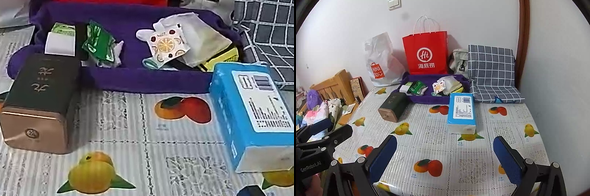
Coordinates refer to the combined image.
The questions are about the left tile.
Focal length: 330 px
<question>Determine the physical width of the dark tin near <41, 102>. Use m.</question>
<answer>0.082 metres</answer>
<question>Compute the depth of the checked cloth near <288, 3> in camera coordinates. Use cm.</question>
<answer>It's about 57.9 centimetres away.</answer>
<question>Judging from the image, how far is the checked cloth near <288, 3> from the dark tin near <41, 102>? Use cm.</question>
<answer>Looks like 51.1 centimetres.</answer>
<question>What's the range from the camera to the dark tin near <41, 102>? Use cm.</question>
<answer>38.2 centimetres from the camera.</answer>
